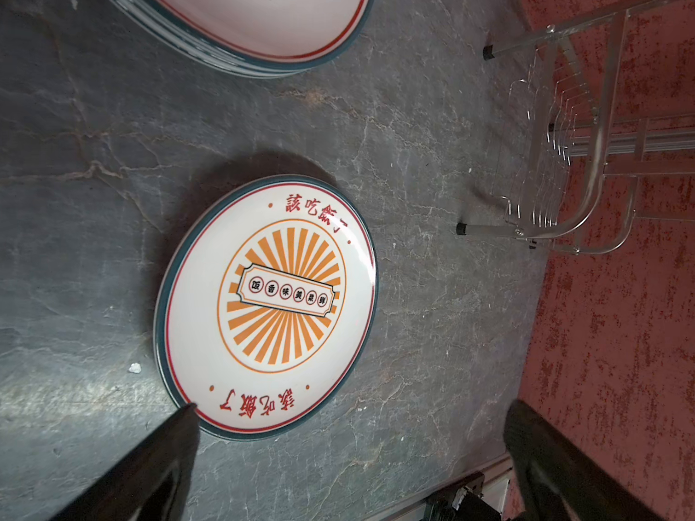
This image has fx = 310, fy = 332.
Measured from the camera, the flat sunburst plate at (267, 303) is 9.1 inches away.
With respect to the fingers, the flat sunburst plate is located on the left.
